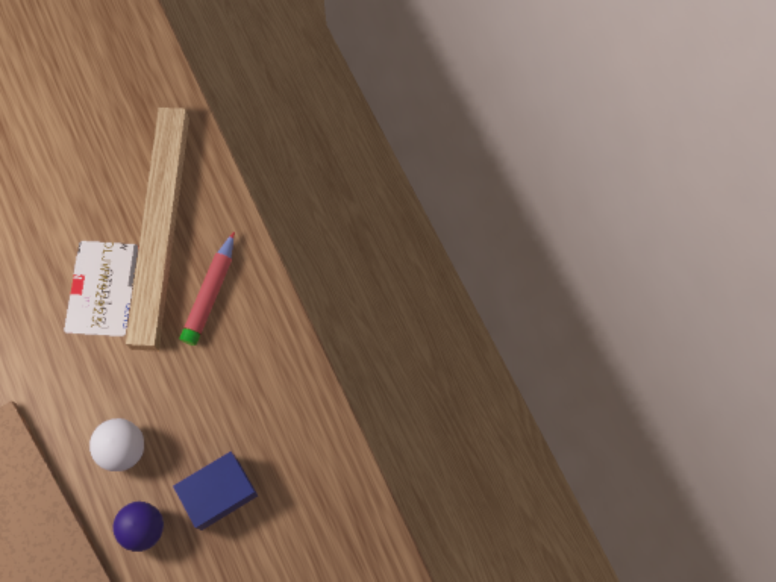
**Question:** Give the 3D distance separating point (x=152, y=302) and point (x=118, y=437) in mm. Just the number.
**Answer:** 124

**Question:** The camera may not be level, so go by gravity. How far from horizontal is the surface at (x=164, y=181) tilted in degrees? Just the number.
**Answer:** 0

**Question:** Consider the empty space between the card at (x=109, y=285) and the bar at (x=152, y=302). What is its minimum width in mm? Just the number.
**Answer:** 6

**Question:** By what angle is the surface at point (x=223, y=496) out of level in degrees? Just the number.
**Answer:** 0

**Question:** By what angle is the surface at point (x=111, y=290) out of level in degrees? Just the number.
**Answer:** 0

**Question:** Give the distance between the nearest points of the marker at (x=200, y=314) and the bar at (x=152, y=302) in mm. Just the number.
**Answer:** 18

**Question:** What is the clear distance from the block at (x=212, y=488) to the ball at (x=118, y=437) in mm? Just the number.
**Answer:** 38

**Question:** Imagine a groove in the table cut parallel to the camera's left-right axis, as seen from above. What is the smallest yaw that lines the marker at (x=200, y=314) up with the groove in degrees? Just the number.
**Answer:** 71

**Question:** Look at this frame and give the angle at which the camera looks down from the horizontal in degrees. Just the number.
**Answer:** 72

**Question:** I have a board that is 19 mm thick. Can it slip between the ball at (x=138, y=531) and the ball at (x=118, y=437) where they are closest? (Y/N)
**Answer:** Y

